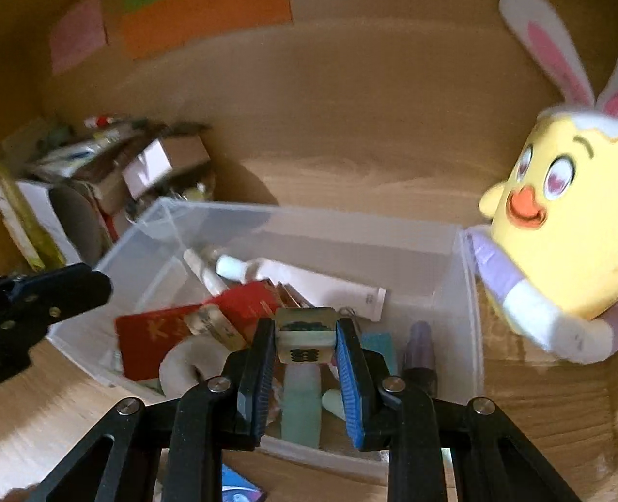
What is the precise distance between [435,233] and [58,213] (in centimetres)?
35.3

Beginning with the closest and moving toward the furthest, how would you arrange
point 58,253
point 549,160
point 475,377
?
point 475,377
point 549,160
point 58,253

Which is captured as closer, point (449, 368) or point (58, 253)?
point (449, 368)

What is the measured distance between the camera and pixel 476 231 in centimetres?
20.5

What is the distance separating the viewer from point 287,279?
0.820 ft

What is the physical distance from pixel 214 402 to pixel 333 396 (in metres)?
0.12

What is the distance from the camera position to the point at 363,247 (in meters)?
0.23

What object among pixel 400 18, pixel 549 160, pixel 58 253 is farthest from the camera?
pixel 58 253

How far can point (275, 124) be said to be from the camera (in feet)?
0.93

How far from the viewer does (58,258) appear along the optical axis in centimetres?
31.0

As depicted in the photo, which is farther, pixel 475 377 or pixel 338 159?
pixel 338 159

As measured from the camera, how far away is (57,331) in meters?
0.14

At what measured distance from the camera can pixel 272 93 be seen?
262mm

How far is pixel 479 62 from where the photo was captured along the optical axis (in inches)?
7.36

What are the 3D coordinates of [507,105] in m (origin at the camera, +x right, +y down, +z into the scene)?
(0.180, -0.131, 0.201)

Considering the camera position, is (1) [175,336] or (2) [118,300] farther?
(2) [118,300]

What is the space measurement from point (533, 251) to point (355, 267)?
0.461ft

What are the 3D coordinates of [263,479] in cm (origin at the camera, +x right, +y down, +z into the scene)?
(-2.7, 14.3, 14.5)

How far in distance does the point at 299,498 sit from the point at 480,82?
0.34 m

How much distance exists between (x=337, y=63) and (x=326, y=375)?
25.5cm

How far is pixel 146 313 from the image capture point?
0.19m

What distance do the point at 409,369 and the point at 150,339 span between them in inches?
6.71

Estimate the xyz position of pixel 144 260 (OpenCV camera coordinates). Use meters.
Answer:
(-0.144, 0.008, 0.234)
